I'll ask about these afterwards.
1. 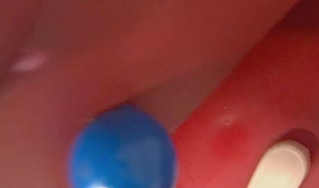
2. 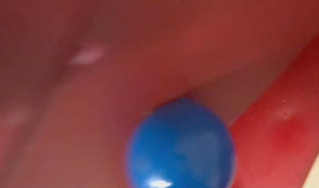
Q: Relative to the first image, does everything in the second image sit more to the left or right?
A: right
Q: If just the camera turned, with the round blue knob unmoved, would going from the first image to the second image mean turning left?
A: yes
